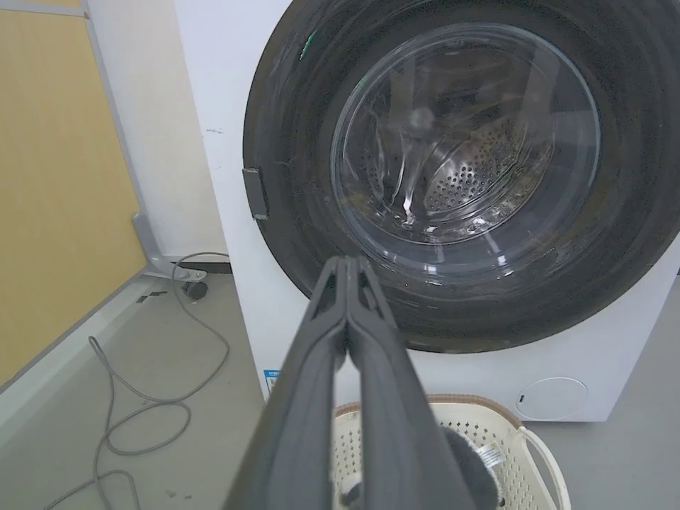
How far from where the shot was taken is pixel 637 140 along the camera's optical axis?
12.70 inches

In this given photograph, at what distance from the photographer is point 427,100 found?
0.389 meters

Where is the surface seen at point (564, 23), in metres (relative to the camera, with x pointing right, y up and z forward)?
(0.205, 0.212, 0.292)

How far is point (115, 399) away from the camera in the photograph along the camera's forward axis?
0.753 metres

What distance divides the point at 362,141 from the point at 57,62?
790mm

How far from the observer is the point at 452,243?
1.571ft

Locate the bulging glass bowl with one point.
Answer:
[465,135]

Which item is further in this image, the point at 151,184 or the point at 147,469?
the point at 151,184

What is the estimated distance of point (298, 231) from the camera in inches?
16.94

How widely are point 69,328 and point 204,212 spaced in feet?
1.463

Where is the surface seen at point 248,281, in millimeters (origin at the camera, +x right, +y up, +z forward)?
(-131, -38, 505)

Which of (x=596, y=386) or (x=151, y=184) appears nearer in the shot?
(x=596, y=386)

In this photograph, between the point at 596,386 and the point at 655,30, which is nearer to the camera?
the point at 655,30

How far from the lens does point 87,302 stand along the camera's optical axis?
888 mm

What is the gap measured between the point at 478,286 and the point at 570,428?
0.386 metres

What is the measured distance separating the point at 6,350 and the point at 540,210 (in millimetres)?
1003

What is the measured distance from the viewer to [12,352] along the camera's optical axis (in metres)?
0.708

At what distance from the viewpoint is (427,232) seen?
47.8 cm
